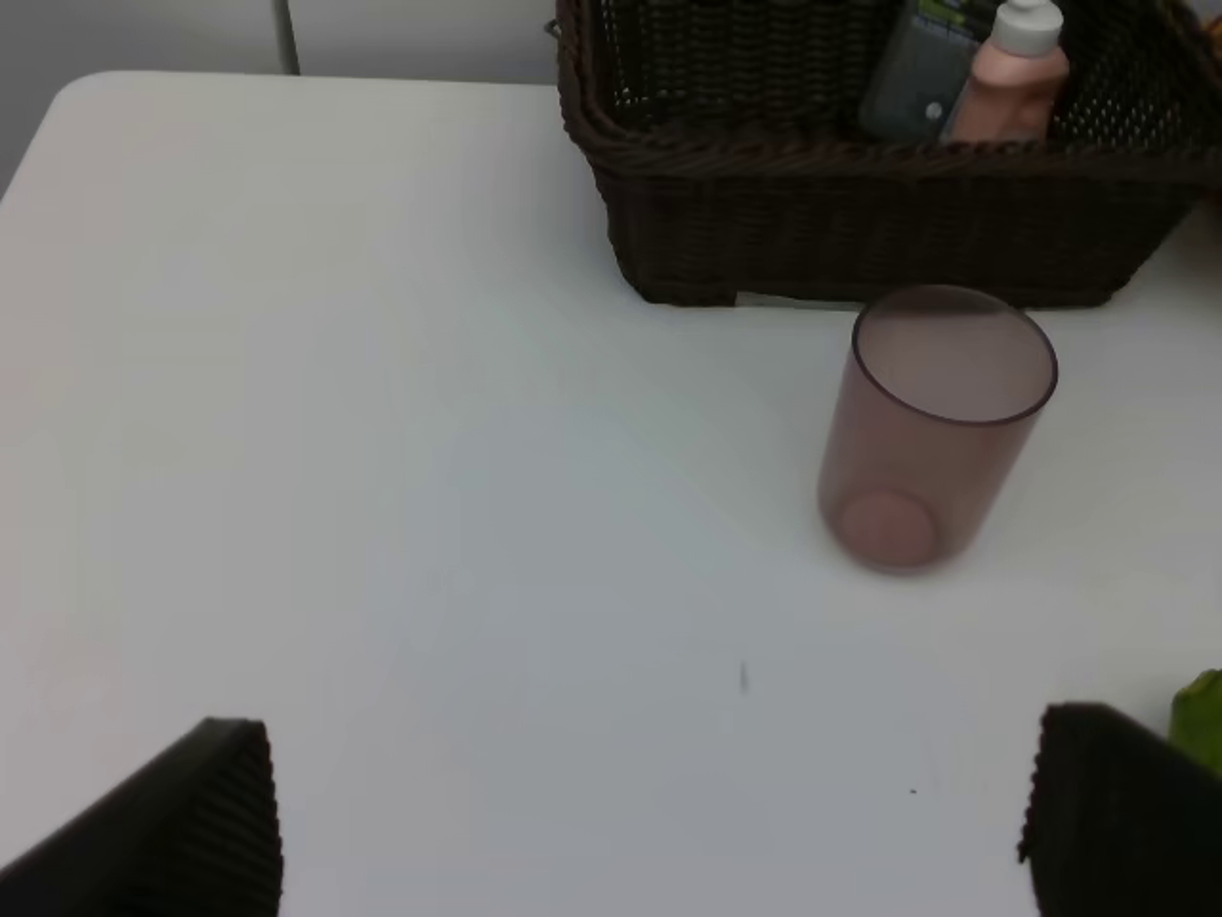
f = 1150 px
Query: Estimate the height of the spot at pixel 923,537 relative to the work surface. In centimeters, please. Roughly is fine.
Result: approximately 3 cm
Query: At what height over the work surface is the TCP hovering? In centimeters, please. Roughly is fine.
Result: approximately 25 cm
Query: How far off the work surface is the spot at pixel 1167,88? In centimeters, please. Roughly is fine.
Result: approximately 8 cm
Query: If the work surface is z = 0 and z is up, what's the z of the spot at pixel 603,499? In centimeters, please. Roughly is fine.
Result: approximately 0 cm
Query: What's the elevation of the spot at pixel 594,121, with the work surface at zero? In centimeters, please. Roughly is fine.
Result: approximately 9 cm
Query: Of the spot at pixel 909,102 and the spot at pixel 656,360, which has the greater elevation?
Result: the spot at pixel 909,102
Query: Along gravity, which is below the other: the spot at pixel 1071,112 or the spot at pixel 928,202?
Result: the spot at pixel 1071,112
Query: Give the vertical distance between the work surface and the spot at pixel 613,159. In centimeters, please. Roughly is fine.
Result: approximately 9 cm
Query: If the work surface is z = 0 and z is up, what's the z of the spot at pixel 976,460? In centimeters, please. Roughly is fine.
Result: approximately 7 cm
